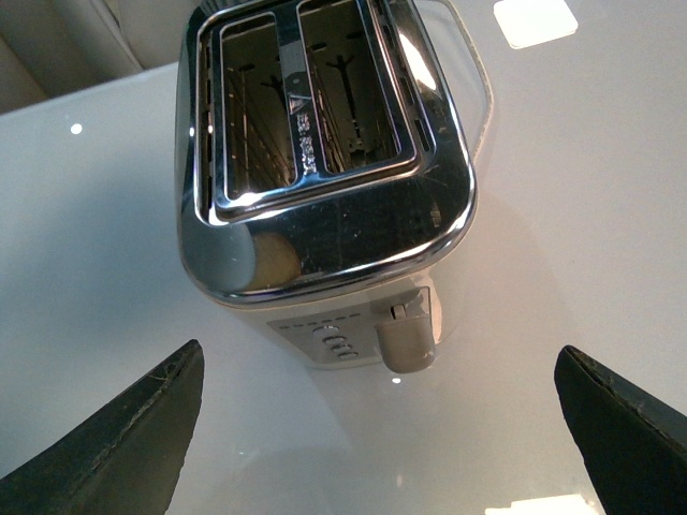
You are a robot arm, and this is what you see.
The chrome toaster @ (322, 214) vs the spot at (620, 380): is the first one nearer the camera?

no

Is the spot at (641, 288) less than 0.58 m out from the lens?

yes

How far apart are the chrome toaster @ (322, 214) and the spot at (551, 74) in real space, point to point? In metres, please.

0.387 m

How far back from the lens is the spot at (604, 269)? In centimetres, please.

35.2 cm

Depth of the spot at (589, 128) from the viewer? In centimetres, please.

41.5 cm

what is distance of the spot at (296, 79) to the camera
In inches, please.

9.6 in

